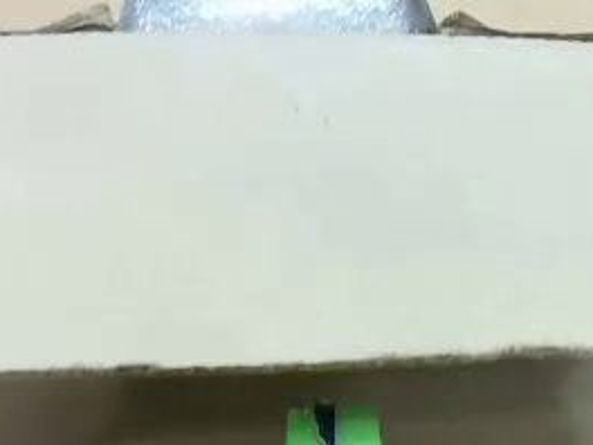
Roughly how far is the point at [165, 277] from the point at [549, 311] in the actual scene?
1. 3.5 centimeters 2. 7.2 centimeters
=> 2
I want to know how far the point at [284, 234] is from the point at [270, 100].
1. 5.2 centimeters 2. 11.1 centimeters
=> 1
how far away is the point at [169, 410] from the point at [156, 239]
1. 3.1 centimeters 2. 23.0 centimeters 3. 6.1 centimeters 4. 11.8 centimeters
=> 4
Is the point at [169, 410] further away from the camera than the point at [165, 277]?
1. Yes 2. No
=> 1
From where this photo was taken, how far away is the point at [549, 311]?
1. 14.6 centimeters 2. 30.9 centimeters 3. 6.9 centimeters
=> 1
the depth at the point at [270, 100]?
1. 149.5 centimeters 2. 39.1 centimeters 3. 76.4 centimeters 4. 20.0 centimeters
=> 4
